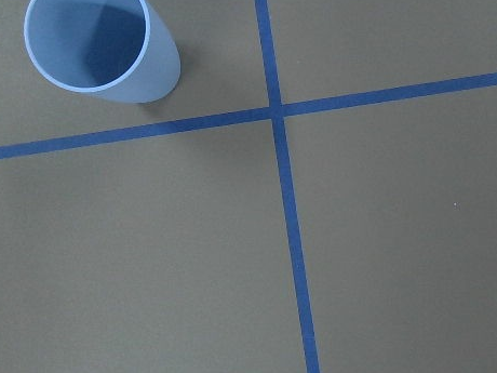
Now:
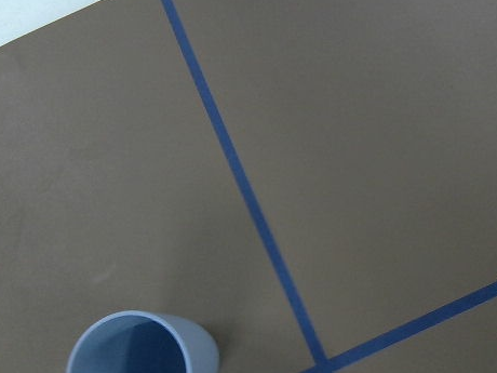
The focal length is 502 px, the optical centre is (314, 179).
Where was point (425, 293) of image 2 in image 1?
[391, 71]
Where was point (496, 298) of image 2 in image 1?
[455, 94]
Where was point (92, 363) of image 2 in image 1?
[56, 18]
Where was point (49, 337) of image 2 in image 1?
[19, 12]
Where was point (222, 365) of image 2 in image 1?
[181, 83]
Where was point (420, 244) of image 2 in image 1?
[402, 25]
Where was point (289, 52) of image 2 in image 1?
out of view
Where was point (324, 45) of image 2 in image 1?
out of view
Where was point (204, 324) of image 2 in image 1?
[173, 41]
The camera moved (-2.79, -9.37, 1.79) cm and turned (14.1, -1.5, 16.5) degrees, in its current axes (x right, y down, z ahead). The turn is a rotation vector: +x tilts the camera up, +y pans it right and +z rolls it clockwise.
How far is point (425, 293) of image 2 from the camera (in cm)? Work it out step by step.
Match in image 1: (391, 71)
Lens distortion: small
Corrected for the turn = (391, 71) rotated by (-14.1, 1.5, -16.5) degrees = (386, 176)
Shift in y = 176 - 293 = -117 px
Pixels from centre = 176 - 179 = -3 px
Depth = (focal length · move down - pixels from centre · move ahead) / shift = (502 · (-9.37) - (-3) · 1.79) / (-117) = (-4703.74 - (-5.37)) / (-117) = -4698.37 / (-117) = 40.2 cm
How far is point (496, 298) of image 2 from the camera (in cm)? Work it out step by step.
Match in image 1: (455, 94)
Lens distortion: small
Corrected for the turn = (455, 94) rotated by (-14.1, 1.5, -16.5) degrees = (454, 179)
Shift in y = 179 - 298 = -119 px
Pixels from centre = 179 - 179 = 0 px
Depth = (focal length · move down - pixels from centre · move ahead) / shift = (502 · (-9.37) - 0 · 1.79) / (-119) = (-4703.74 - 0) / (-119) = -4703.74 / (-119) = 39.5 cm
